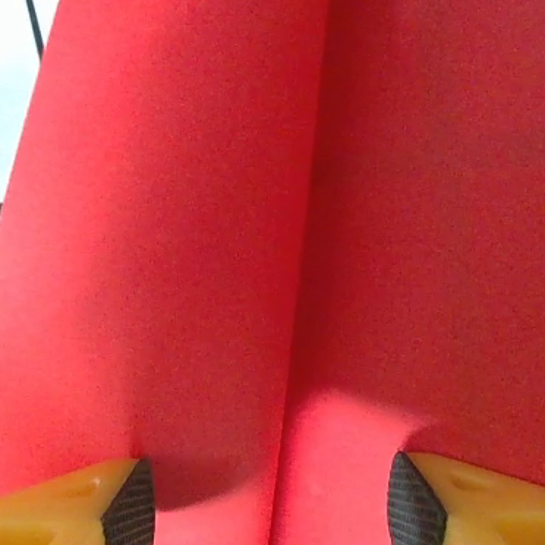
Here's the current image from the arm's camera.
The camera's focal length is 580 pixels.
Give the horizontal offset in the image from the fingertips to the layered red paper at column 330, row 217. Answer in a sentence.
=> It comes to 0.8 cm right.
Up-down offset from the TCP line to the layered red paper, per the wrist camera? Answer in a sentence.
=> The layered red paper is 4.1 cm up.
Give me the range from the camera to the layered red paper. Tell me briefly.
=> Looks like 8.7 cm.
